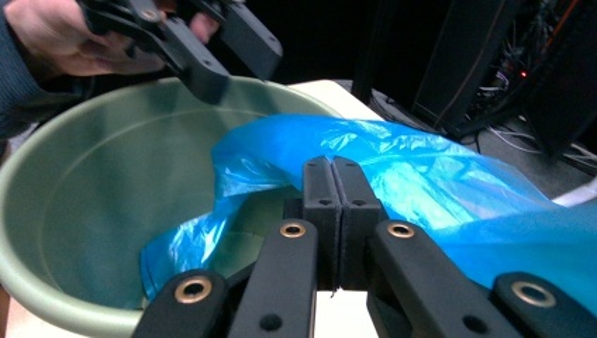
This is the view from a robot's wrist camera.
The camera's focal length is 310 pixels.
How far is the green bin at pixel 86,211 from me, looking through this camera in meters? Tell me briefly. Answer: 0.225m from the camera.
quick check: the spot at 521,66 or the spot at 247,31 closer to cam? Tell me briefly. Answer: Should be the spot at 247,31.
Which is closer: the spot at 148,27, the spot at 20,157? Tell me briefly. Answer: the spot at 148,27
distance the green bin at pixel 86,211 and the spot at 204,196
Answer in meters. Answer in a sentence. Answer: My estimate is 0.114m.
